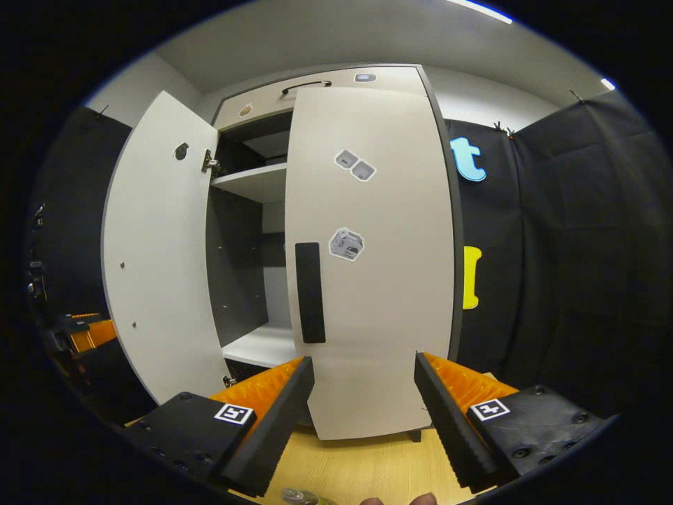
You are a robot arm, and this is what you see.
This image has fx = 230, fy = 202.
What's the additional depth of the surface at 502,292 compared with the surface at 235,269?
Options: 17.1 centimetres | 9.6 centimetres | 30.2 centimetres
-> 30.2 centimetres
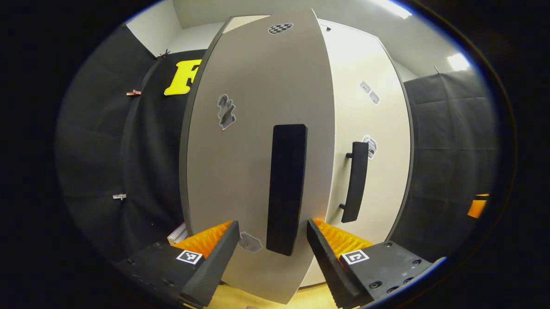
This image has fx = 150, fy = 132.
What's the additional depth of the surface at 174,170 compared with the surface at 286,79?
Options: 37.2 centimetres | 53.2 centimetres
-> 53.2 centimetres
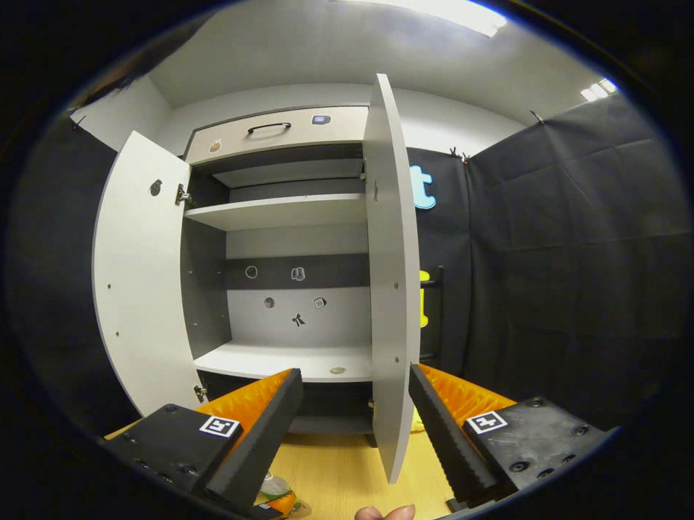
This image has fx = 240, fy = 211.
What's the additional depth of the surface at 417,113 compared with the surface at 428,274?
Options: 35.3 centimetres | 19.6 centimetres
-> 19.6 centimetres
